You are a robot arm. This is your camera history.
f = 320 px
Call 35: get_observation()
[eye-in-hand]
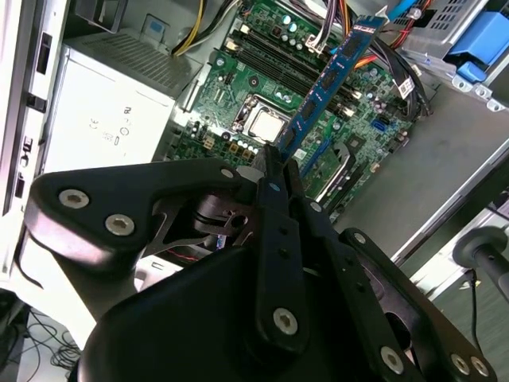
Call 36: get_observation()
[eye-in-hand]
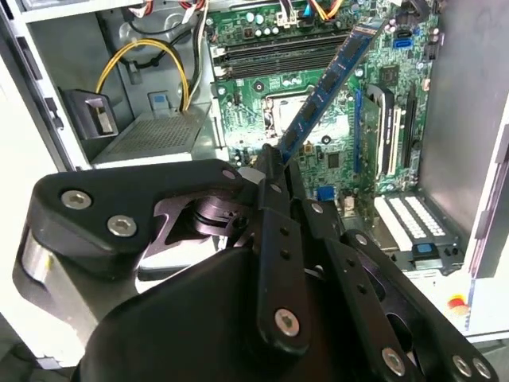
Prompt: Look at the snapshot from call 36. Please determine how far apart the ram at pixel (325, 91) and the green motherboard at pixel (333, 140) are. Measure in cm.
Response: That's roughly 24.8 cm.

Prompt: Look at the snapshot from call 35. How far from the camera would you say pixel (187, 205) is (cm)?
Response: I'd estimate 10.6 cm.

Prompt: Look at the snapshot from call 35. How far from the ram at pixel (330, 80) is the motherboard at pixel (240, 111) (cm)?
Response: Straight line: 22.9 cm.

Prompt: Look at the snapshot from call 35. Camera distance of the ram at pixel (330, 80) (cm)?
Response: Estimated at 15.4 cm.

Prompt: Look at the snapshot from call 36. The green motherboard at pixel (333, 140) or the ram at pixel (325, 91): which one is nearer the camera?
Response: The ram, it seems.

